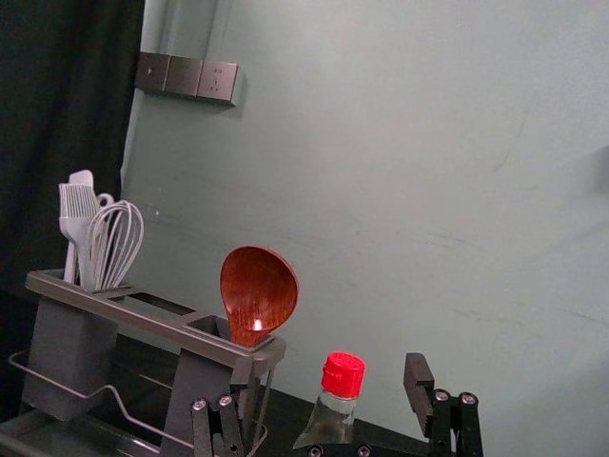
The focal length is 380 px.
| the surface at (x=537, y=422) observed depth | 75.2 centimetres. |
| the surface at (x=427, y=32) depth (from camera) | 78.9 centimetres. |
| nearer to lens (the surface at (x=442, y=224) / the surface at (x=106, y=158)) | The surface at (x=442, y=224). |
